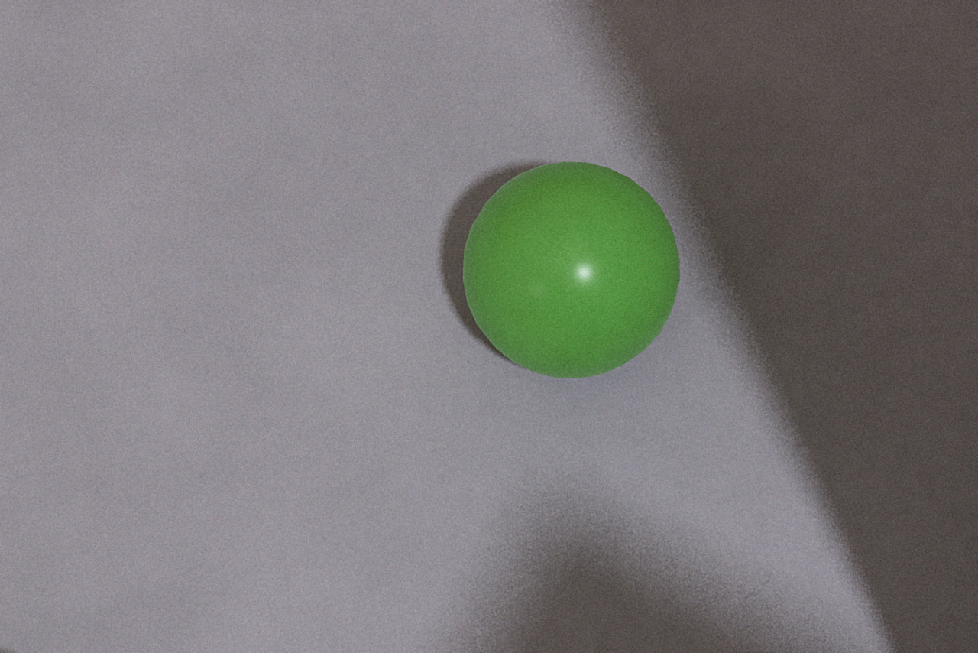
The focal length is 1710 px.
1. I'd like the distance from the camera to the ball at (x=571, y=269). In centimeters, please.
29.4
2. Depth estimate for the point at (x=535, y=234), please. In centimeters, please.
29.6
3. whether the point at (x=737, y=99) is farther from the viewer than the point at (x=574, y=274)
Yes
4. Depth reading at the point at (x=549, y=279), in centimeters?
29.5
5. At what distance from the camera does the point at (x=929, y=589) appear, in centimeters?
31.3
